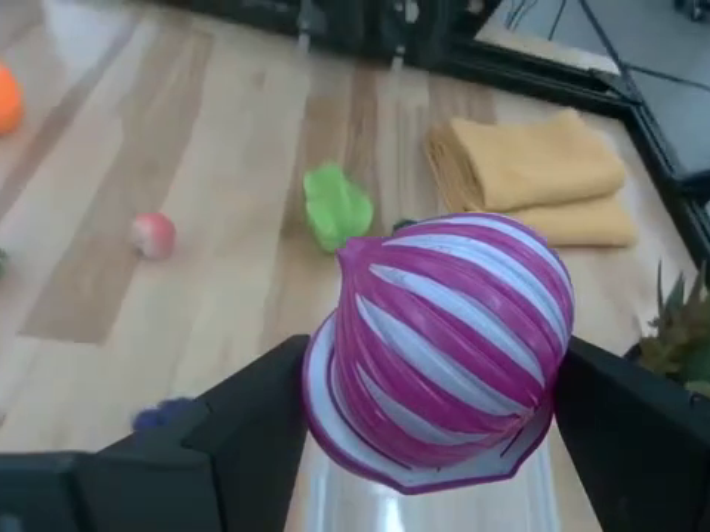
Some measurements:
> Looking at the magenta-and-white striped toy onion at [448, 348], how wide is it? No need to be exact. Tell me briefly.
Width-wise, the magenta-and-white striped toy onion at [448, 348] comes in at 2 inches.
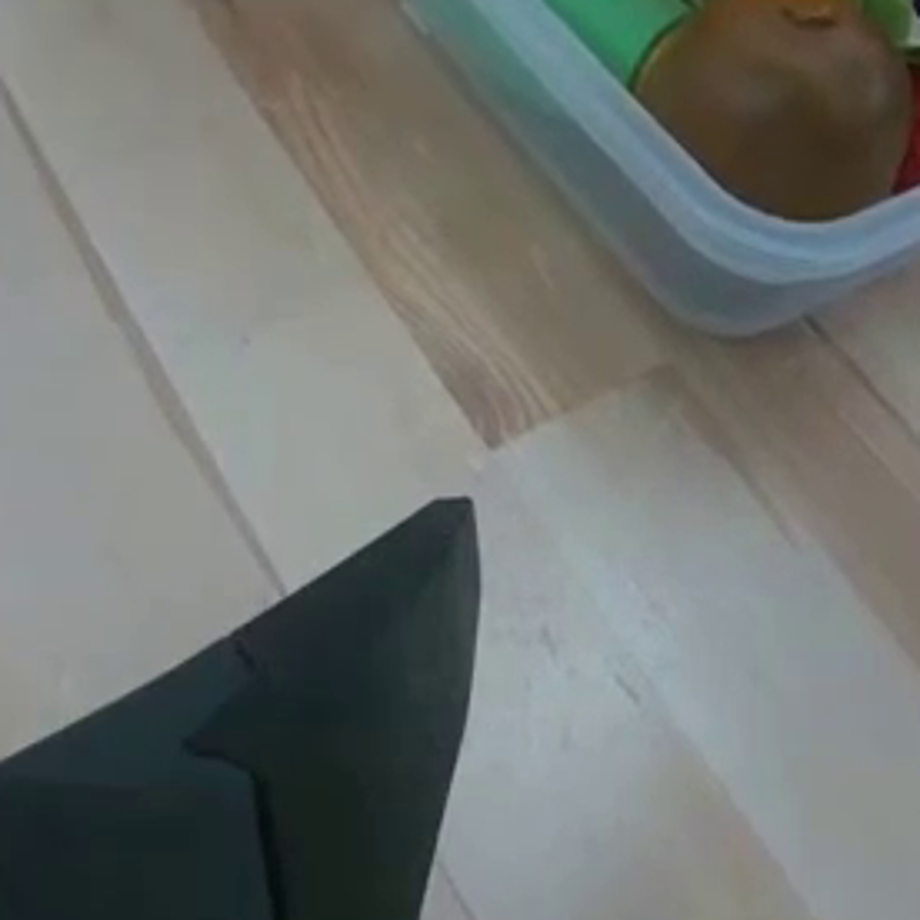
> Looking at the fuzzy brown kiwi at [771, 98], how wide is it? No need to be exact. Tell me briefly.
Width-wise, the fuzzy brown kiwi at [771, 98] comes in at 2 inches.
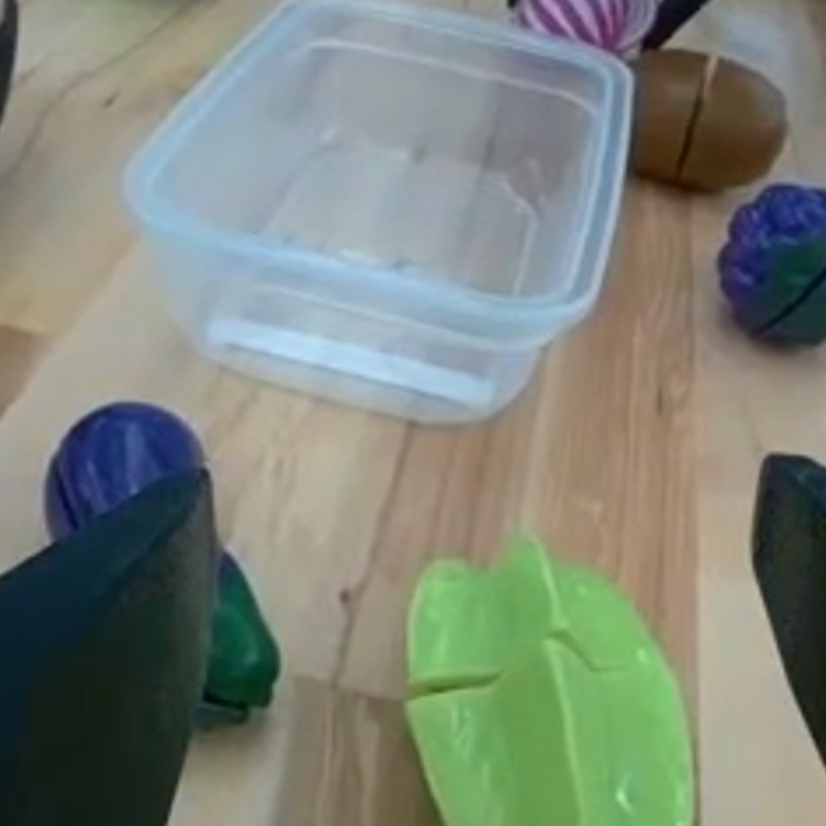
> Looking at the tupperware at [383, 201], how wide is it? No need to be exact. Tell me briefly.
Width-wise, the tupperware at [383, 201] comes in at 5 inches.
